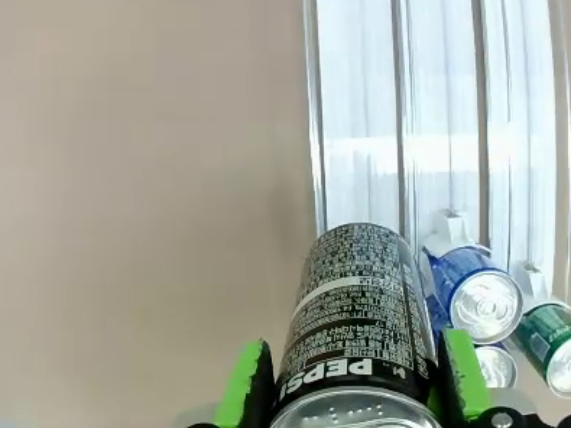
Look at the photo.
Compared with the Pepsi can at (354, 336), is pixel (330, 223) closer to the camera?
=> no
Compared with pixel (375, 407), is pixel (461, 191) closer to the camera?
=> no
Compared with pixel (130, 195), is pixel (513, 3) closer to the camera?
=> yes
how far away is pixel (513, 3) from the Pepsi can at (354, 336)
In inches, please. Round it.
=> around 16 in
